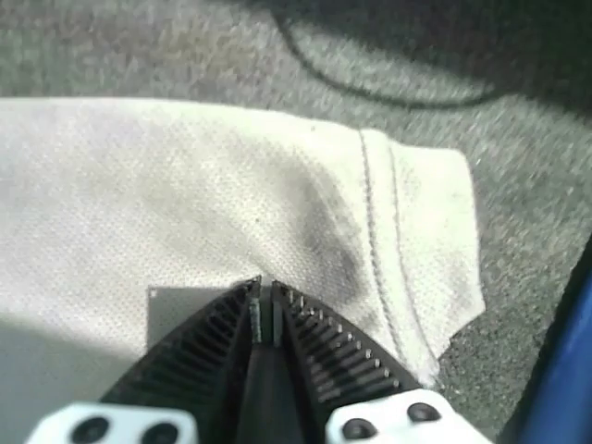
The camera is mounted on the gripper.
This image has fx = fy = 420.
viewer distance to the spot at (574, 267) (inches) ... 5
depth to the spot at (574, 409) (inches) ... 5
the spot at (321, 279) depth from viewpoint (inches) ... 5
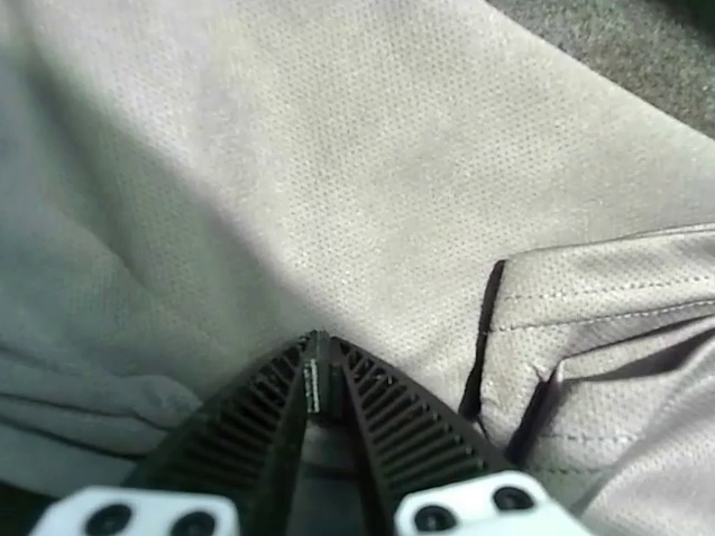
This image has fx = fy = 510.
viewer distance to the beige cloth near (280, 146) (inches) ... 5
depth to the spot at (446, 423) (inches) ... 4
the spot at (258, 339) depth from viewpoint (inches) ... 5
